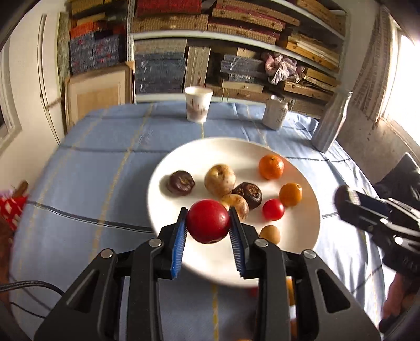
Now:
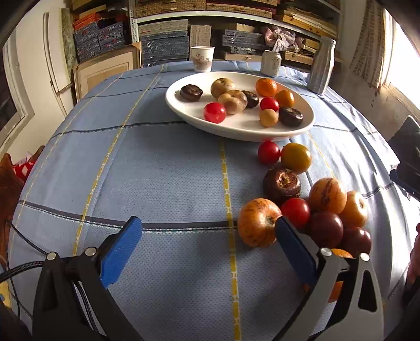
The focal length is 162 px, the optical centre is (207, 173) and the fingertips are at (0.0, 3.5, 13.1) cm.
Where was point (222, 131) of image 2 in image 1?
[217, 278]
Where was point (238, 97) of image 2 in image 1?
[238, 211]
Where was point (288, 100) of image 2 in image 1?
[297, 200]
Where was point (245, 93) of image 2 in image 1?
[245, 194]
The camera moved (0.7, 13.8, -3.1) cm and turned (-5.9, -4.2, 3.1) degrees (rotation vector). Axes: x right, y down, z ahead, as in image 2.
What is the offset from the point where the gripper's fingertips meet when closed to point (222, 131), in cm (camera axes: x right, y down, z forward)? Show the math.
In image 1: (217, 278)
Lens distortion: too large to triangulate
Depth by eye ≈ 17.4 cm
Right of the camera = (x − centre x) × depth ÷ focal length = (222 − 207) × 17.4 ÷ 162 = 1.6 cm
Down from the camera = (y − centre y) × depth ÷ focal length = (131 − 173) × 17.4 ÷ 162 = -4.5 cm
From the fingertips = (right, down, depth) − fingertips = (1.6, -4.5, 17.4) − (0.0, 3.5, 13.1) = (1.6, -8.0, 4.3) cm
Is that point where the fingertips would close? no
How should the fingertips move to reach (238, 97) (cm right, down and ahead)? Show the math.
In image 1: (238, 211)
Lens distortion: too large to triangulate
Depth by eye ≈ 22.2 cm
Right of the camera ≈ 4.6 cm
Down from the camera ≈ -11.3 cm
From the fingertips = (right, down, depth) − fingertips = (4.6, -11.3, 22.2) − (0.0, 3.5, 13.1) = (4.6, -14.8, 9.1) cm
Is that point where the fingertips would close? no
